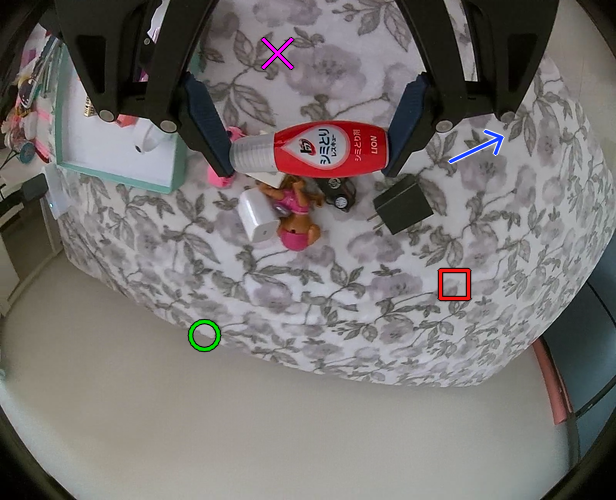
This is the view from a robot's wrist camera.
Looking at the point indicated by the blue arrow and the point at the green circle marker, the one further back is the point at the green circle marker.
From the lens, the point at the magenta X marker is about 17.4 cm away.
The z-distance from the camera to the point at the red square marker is 28.3 cm.
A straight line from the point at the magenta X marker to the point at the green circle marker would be 47.3 cm long.
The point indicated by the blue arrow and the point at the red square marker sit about 20.5 cm from each other.
